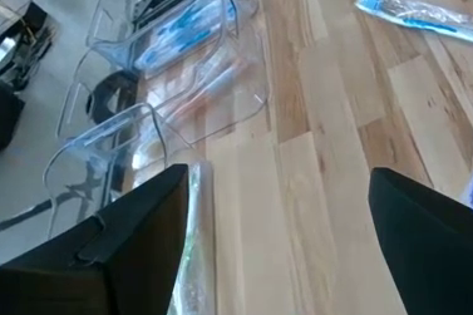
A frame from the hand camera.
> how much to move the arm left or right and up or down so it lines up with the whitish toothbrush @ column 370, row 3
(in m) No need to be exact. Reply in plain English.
Roughly 0.13m right and 0.03m up.
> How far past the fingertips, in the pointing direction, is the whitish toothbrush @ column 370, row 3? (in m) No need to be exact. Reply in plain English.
0.38m from the fingertips.
